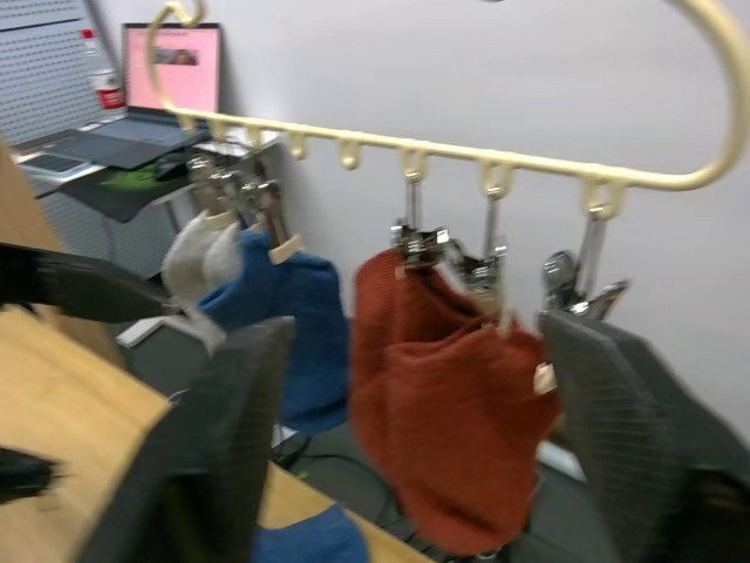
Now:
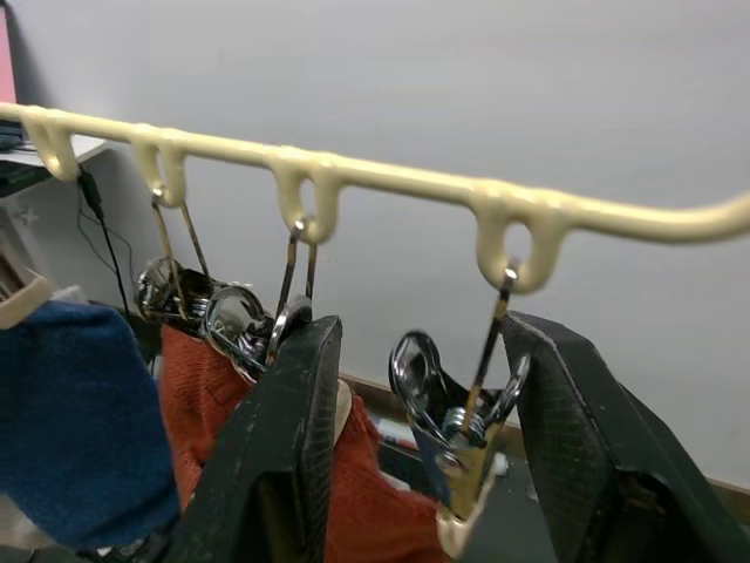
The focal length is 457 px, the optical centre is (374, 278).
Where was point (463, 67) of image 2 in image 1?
[604, 86]
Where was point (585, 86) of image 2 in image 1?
[733, 108]
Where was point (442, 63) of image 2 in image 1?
[583, 82]
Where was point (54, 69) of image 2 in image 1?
[248, 76]
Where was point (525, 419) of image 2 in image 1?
on the gripper
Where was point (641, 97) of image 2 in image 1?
out of view
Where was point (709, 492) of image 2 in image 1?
on the gripper
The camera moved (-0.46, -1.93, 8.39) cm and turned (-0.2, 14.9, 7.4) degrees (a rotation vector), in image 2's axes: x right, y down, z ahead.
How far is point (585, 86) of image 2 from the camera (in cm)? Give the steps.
Same point in image 1: (733, 108)
Lens distortion: too large to triangulate
Estimated depth ~ 54.8 cm
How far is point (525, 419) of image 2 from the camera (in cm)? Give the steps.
Same point in image 1: it moves with the camera, so can't triangulate
Estimated depth ~ 8.9 cm
